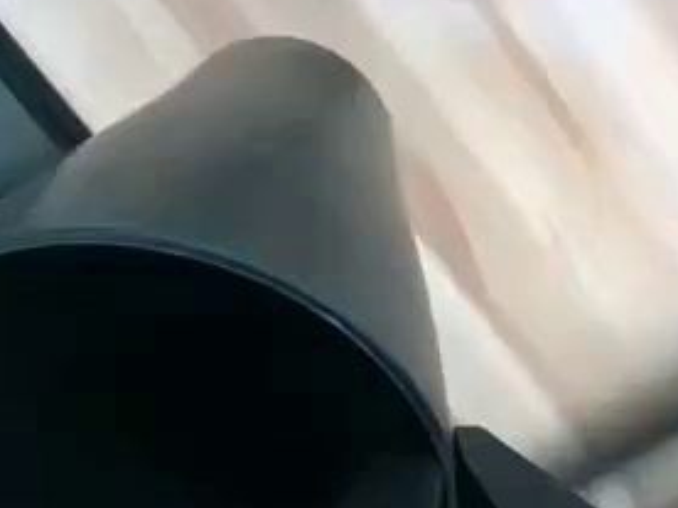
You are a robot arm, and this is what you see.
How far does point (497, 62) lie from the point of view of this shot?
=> 13.6in
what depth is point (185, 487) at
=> 6.0in
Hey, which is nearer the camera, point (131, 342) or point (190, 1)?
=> Point (131, 342)
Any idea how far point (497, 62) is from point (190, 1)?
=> 5.5in
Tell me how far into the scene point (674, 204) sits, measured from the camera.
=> 13.4in
